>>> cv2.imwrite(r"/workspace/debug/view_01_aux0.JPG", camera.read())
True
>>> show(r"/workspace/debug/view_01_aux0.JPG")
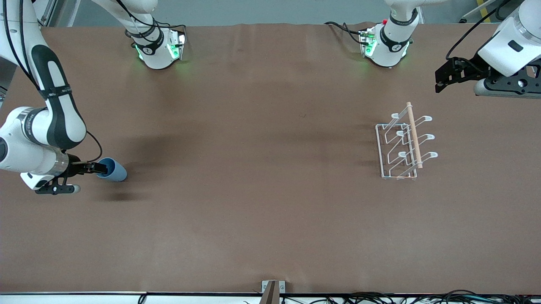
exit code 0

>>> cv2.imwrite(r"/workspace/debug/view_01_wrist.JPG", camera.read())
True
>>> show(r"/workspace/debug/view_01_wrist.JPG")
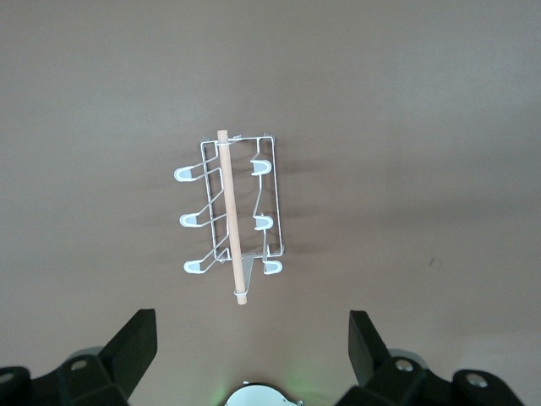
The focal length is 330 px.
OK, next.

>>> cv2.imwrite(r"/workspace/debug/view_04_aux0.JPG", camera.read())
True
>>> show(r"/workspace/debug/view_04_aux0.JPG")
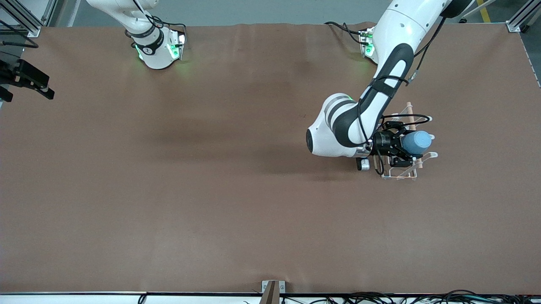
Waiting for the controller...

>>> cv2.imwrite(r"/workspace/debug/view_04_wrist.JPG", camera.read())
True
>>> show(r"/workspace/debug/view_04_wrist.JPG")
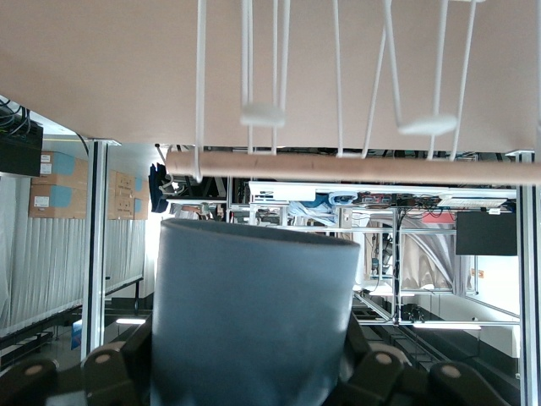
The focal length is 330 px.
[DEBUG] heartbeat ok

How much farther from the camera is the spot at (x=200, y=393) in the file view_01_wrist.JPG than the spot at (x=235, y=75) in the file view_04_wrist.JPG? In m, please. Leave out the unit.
0.262
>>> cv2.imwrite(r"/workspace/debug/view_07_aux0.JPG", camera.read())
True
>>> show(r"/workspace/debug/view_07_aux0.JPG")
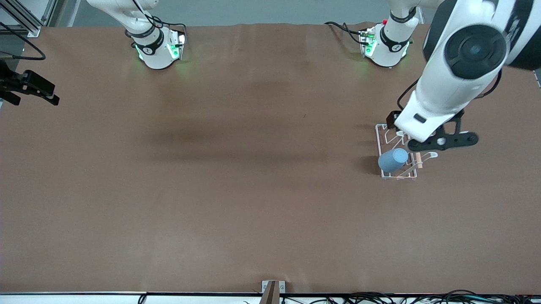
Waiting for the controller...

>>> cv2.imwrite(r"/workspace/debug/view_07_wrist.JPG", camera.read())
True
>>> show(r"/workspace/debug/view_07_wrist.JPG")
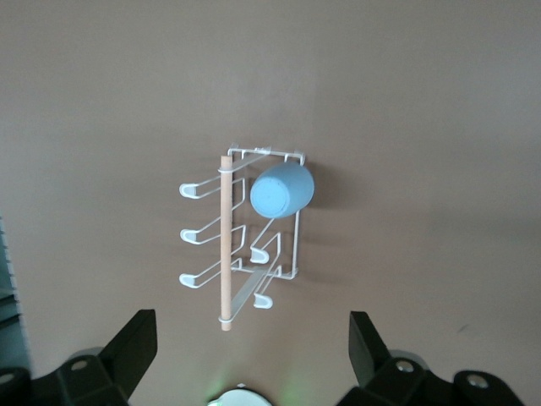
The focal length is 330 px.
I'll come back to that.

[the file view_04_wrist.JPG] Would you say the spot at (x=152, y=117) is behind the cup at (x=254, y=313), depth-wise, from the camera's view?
yes
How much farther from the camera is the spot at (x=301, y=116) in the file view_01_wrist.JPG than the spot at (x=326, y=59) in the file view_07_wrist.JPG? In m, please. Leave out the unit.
0.095
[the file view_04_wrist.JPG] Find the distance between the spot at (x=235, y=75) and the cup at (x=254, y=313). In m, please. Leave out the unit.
0.426
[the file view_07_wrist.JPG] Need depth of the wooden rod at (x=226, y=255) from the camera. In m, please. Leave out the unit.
0.436
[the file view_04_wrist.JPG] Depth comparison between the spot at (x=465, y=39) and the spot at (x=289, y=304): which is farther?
spot at (x=465, y=39)
